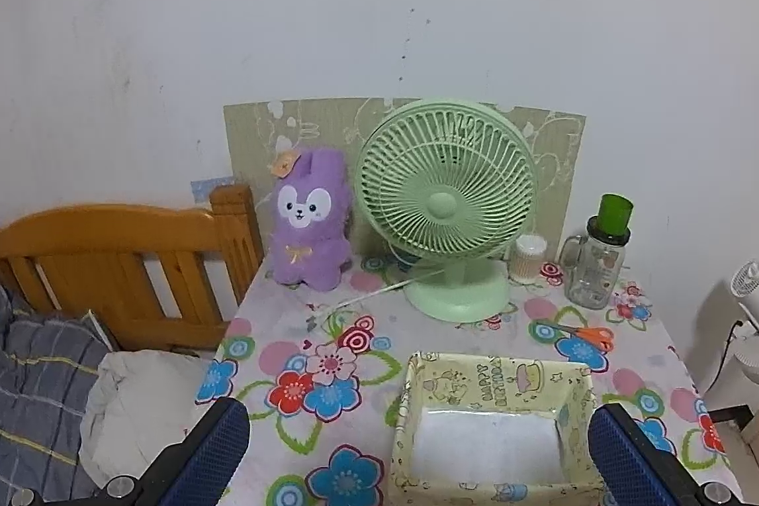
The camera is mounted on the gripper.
[request] What does the purple plush rabbit measure lengthwise?
A. 22 cm B. 42 cm
[reply] A. 22 cm
